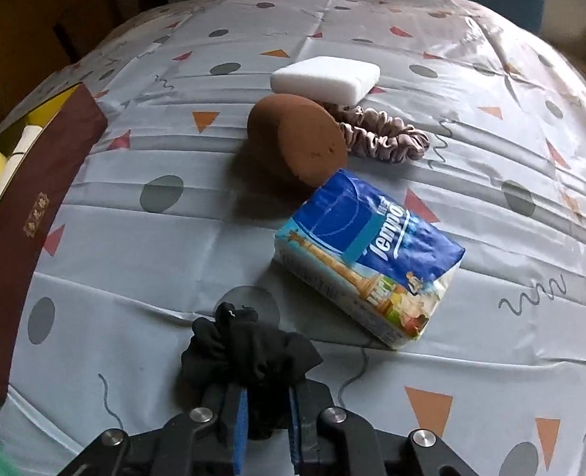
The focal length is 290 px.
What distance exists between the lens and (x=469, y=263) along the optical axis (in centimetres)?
13.8

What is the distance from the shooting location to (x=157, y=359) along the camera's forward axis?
117 millimetres

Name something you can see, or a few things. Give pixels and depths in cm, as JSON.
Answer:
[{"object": "beige ruffled fabric scrunchie", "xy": [384, 138], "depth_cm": 16.9}, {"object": "patterned grey tablecloth", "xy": [127, 255], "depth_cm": 14.8}, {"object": "white rectangular foam block", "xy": [327, 77], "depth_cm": 16.2}]

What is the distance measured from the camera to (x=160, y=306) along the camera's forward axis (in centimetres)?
13.1

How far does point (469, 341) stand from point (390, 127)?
136 mm

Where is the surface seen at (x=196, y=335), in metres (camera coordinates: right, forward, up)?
(-0.038, 0.105, -0.038)

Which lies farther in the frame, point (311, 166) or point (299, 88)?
point (299, 88)

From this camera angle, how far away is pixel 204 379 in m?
0.097

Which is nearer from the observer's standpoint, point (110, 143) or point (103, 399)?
point (103, 399)

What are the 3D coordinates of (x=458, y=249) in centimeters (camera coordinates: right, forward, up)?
(7.4, 11.5, -0.3)

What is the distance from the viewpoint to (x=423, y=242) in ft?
0.380

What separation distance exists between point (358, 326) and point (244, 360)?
0.055m

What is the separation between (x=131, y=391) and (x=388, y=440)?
11.4 centimetres

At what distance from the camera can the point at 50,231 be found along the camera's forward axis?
163 millimetres

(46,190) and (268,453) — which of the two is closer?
(268,453)

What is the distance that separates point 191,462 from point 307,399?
4.3 cm

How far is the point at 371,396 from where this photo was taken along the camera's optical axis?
0.352 ft

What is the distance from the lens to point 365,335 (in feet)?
0.398
